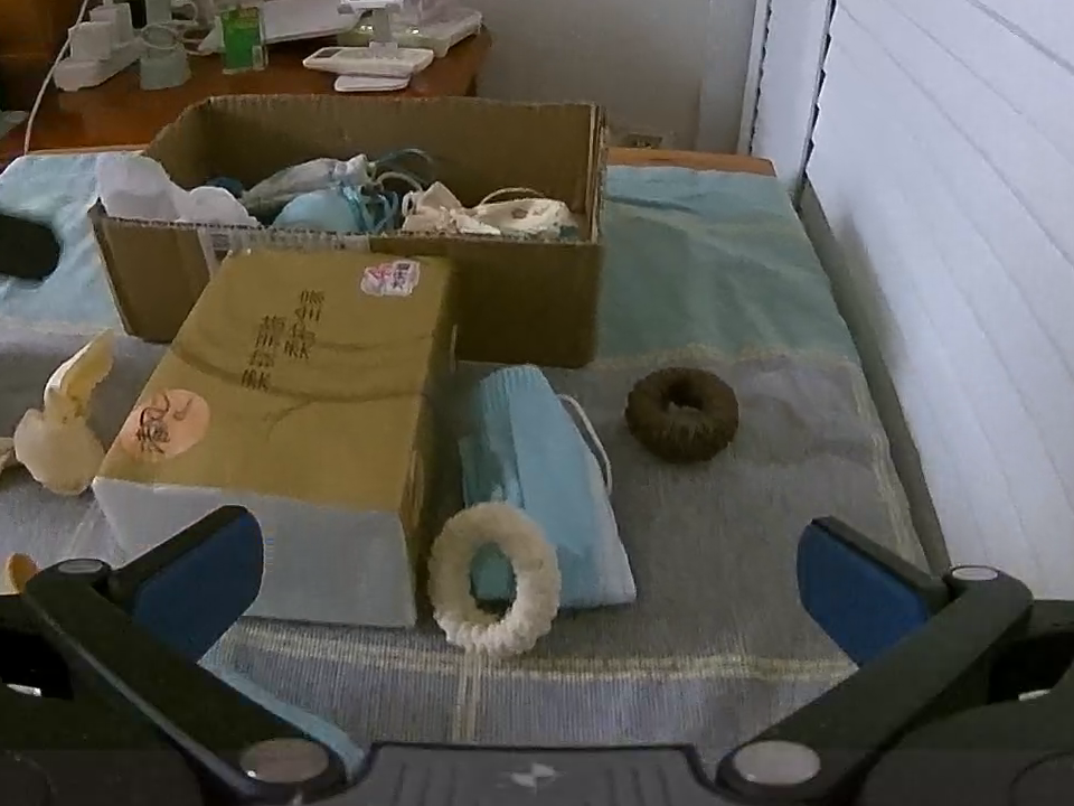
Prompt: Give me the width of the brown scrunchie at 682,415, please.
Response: ~1.6 inches

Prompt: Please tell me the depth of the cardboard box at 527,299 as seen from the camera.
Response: ~13.2 inches

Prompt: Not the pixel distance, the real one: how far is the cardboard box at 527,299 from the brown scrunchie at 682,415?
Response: ~3.0 inches

